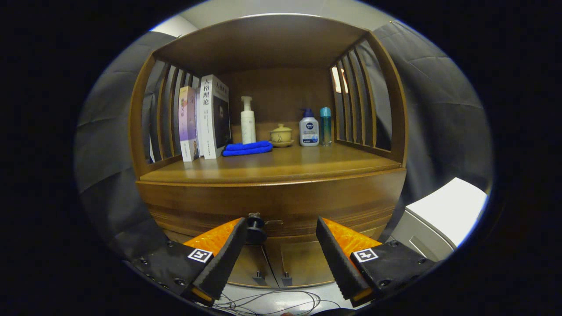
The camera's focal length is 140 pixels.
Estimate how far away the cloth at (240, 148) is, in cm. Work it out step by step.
True size: about 13.1 cm
Edges: (223, 150), (272, 146)
Apparent size = sqrt((272 - 223)^2 + (150 - 146)^2) = 49 px
Distance = focal length * true size / apparent size = 140 * 13.1 / 49 = 37.4 cm
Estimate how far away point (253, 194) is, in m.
0.191
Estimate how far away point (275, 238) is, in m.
0.214
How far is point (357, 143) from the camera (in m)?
0.370
